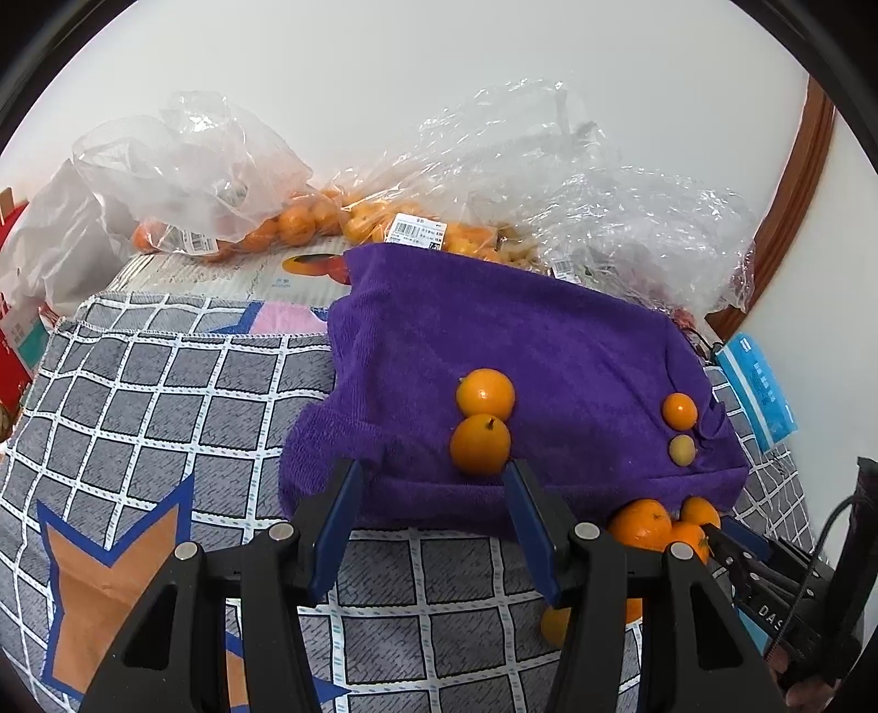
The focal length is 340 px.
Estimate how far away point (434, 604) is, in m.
0.13
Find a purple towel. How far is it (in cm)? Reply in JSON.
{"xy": [592, 365], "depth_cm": 27.5}
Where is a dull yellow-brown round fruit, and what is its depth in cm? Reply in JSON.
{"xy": [681, 449], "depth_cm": 21.3}
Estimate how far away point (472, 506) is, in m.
0.14
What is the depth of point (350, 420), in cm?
13.5
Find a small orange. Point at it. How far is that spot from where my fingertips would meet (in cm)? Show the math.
Where the fingertips would meet: at (432, 469), depth ≈ 13.1 cm
Small orange: at (480, 444), depth ≈ 16.2 cm
Forward = object depth − fingertip depth = 16.2 − 13.1 = 3.1 cm
Right of the fingertips ≈ 2.3 cm
Down from the fingertips ≈ -0.4 cm
Total distance = √(forward² + right² + down²) = √(3.1² + 2.3² + (-0.4)²) = 3.9 cm
